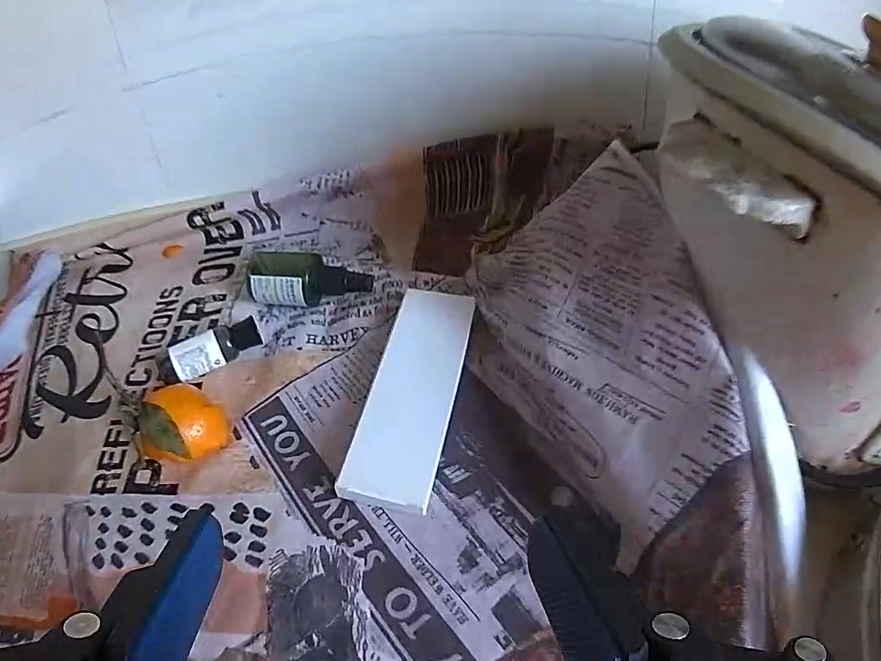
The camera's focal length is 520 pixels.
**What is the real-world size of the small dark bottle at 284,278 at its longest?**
9.0 centimeters

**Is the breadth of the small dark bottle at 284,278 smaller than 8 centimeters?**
yes

